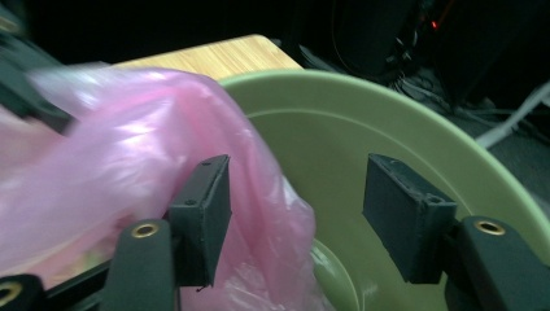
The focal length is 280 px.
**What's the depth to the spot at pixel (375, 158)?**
The depth is 9.5cm.

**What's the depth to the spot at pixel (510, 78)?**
The depth is 157.2cm.

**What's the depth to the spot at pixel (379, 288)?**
The depth is 24.4cm.

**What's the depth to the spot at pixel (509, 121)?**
The depth is 152.4cm.

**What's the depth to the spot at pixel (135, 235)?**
The depth is 6.2cm.

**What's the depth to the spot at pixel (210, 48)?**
The depth is 54.5cm.

